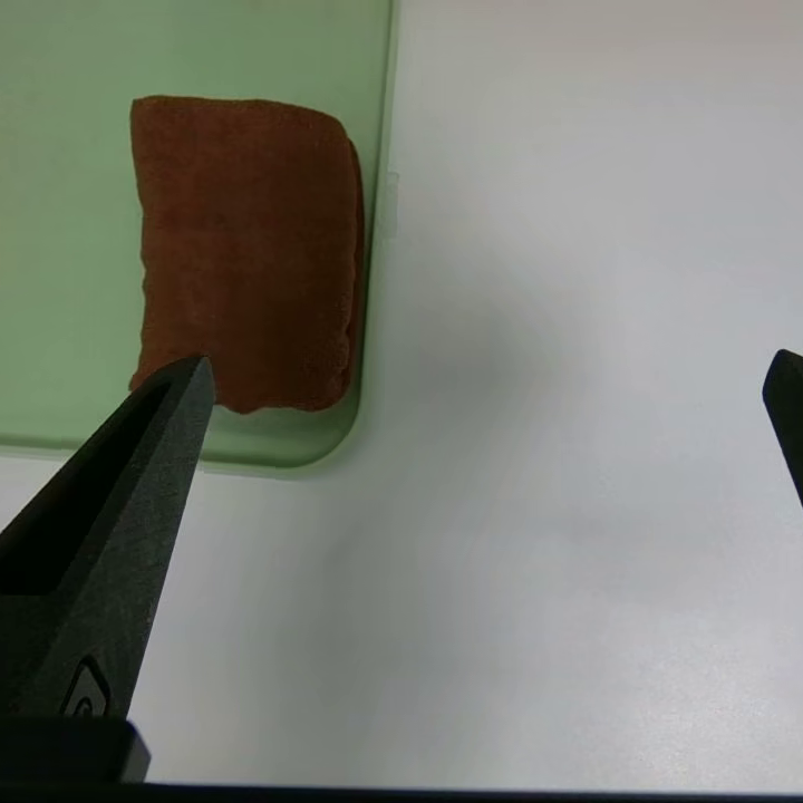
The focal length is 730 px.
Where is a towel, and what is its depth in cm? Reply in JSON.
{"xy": [245, 247], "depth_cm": 27.3}
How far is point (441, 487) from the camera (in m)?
0.313
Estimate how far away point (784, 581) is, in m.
0.289
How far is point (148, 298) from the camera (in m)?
0.281
